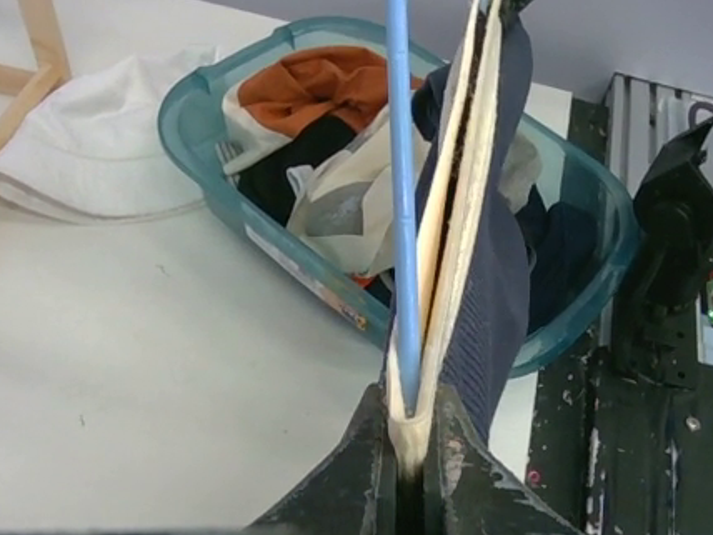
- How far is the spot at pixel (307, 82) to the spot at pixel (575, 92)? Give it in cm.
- Straight line: 39.8 centimetres.
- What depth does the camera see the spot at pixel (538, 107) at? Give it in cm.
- Somewhere near 76.7 centimetres.
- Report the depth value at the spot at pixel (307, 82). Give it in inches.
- Its depth is about 23.2 inches.
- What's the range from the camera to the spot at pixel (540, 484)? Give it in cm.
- 50.7 centimetres from the camera.
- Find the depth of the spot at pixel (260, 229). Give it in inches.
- Approximately 20.8 inches.
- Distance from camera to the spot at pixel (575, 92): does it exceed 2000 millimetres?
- No.
